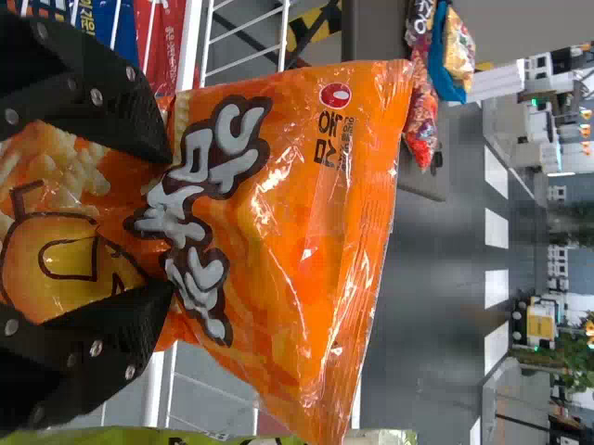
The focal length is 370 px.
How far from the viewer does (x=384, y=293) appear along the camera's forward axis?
2.80 meters

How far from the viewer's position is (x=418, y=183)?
1.14 metres

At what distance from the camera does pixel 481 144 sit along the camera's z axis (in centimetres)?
536.2

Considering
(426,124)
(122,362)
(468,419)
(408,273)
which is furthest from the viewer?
(468,419)

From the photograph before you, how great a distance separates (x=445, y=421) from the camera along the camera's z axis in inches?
148.02

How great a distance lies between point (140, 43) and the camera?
0.909 ft

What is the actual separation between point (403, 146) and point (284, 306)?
99.5 centimetres

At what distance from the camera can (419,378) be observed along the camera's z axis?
3270 mm

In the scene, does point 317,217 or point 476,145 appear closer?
point 317,217

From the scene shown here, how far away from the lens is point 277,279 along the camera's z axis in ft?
0.44

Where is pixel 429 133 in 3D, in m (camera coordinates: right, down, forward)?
(0.360, -0.244, 1.024)

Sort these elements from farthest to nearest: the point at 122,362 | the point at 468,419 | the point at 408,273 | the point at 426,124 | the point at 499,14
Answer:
the point at 468,419 > the point at 408,273 > the point at 499,14 > the point at 426,124 > the point at 122,362

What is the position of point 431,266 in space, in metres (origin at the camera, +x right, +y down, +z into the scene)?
(1.275, 0.455, 3.585)

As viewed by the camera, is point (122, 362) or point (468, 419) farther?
point (468, 419)

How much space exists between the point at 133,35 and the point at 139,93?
0.17m

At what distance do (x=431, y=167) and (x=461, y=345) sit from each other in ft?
12.30

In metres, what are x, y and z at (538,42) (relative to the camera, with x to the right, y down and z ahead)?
(1.065, -0.803, 1.624)

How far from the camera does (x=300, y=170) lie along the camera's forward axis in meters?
0.14

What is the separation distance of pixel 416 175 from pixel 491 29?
943 mm

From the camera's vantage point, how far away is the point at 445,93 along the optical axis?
4.228 feet

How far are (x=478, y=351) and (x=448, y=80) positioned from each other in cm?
457.1

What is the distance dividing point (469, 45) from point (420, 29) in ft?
0.69
